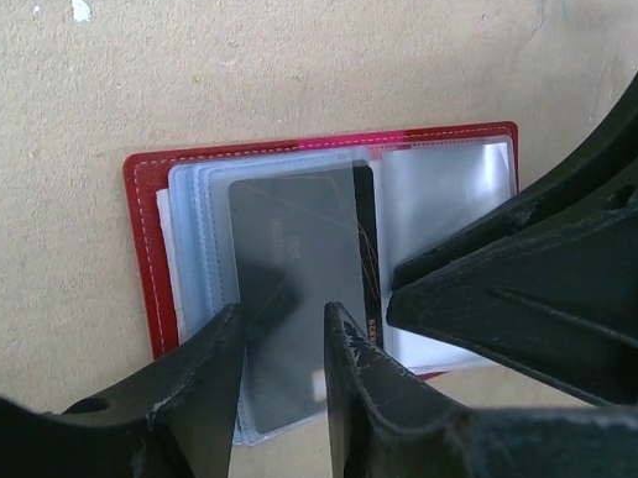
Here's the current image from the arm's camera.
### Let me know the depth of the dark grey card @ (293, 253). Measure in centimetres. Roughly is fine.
16 centimetres

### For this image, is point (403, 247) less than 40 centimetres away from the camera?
yes

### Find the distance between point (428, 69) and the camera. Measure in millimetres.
189 millimetres

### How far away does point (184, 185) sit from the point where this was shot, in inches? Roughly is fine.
6 inches

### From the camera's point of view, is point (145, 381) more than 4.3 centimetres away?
yes

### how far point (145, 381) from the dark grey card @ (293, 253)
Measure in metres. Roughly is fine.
0.08 metres

